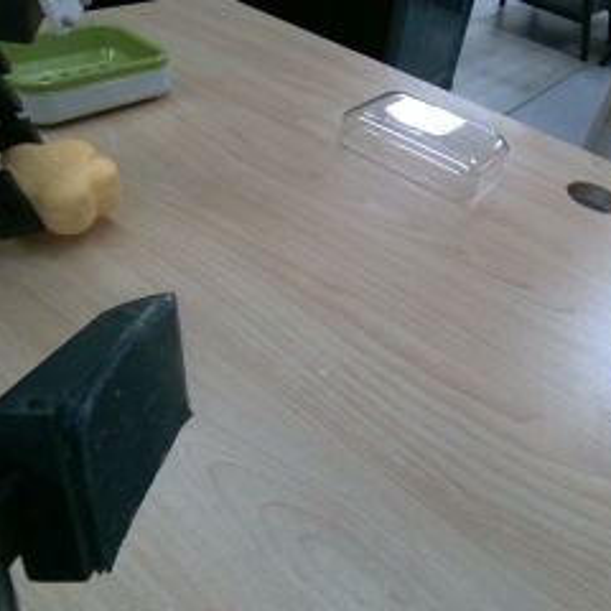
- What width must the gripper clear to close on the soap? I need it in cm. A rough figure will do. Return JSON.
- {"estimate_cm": 5}
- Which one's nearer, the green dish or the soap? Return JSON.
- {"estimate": "soap"}
